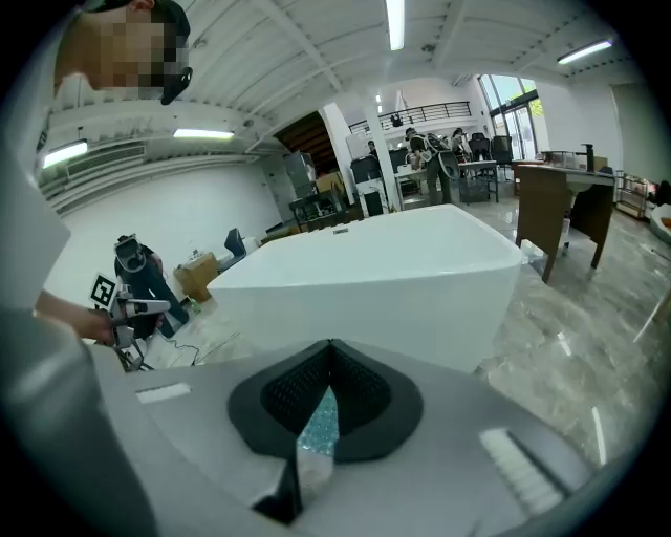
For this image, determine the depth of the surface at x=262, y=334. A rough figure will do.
Approx. 0.8 meters
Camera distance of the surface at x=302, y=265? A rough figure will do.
Approx. 1.2 meters
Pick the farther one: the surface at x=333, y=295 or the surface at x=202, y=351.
The surface at x=202, y=351
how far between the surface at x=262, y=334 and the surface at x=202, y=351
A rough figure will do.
Approx. 0.9 meters
